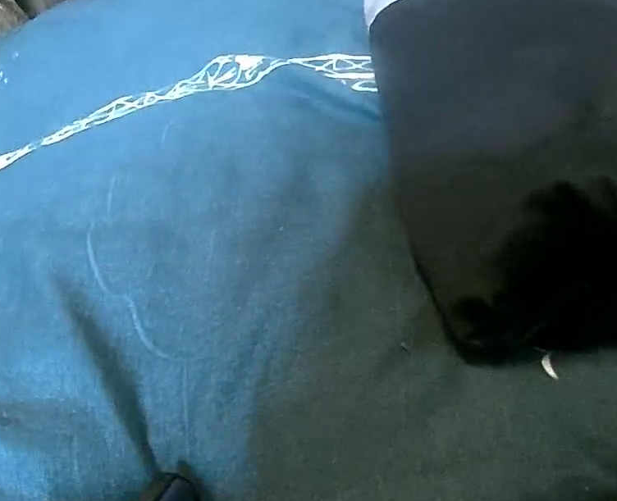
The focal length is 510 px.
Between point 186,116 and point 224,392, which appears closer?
point 224,392

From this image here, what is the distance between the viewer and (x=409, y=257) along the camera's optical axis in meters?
0.135

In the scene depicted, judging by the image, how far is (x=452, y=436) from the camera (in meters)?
0.096

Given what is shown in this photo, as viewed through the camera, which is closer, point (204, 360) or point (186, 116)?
point (204, 360)

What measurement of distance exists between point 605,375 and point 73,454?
127mm

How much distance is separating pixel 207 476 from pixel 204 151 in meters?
0.127

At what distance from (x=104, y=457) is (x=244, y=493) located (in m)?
0.036

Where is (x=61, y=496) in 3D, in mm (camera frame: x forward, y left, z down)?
(97, 60, 52)

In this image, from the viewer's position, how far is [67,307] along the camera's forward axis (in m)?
0.139

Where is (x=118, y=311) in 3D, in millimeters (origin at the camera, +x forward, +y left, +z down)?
(135, 54, 15)

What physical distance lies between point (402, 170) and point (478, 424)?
0.254 feet

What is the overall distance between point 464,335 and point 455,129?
66mm

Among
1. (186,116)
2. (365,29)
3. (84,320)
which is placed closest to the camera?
(84,320)

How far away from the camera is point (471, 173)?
4.83 inches

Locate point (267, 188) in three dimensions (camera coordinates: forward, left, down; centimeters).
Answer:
(16.6, 1.4, -2.1)

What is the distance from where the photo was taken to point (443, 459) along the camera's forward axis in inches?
3.65

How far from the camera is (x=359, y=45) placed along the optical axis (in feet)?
0.872

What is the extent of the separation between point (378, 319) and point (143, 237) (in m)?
0.082

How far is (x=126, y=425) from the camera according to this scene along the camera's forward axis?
0.364 feet

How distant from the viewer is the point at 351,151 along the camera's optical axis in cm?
17.6

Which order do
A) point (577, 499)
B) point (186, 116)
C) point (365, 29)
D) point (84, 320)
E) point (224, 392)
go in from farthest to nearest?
point (365, 29) → point (186, 116) → point (84, 320) → point (224, 392) → point (577, 499)

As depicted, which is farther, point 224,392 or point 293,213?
point 293,213

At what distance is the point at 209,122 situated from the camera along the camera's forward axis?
8.27 inches
